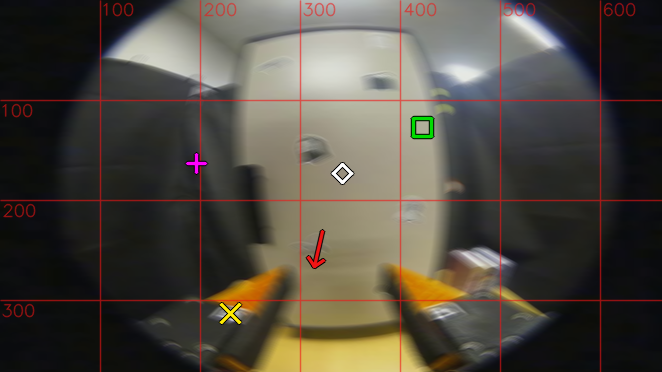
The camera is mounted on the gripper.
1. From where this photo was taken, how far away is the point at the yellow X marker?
Depth: 0.060 m.
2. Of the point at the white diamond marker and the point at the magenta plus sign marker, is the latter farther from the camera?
Yes.
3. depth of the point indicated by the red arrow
Estimated at 0.320 m.
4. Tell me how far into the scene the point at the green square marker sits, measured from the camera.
Roughly 0.280 m.
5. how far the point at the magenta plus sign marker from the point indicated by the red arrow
~1.129 m
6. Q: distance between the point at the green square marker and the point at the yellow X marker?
Estimated: 0.350 m.
